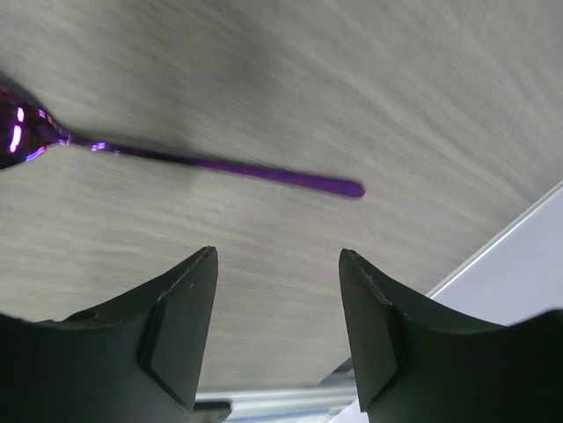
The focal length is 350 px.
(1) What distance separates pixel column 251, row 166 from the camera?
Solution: Pixel column 251, row 166 is at a depth of 17.4 centimeters.
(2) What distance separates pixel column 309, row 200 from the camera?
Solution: Pixel column 309, row 200 is at a depth of 20.2 centimeters.
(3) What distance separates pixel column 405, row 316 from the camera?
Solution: Pixel column 405, row 316 is at a depth of 7.3 centimeters.
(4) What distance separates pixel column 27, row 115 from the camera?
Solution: Pixel column 27, row 115 is at a depth of 12.6 centimeters.
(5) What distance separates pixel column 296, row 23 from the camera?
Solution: Pixel column 296, row 23 is at a depth of 13.5 centimeters.
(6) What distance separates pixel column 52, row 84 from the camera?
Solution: Pixel column 52, row 84 is at a depth of 12.3 centimeters.
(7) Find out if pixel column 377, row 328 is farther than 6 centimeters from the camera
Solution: yep
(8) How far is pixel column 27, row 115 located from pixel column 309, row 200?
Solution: The Euclidean distance from pixel column 27, row 115 to pixel column 309, row 200 measures 13.7 centimeters.
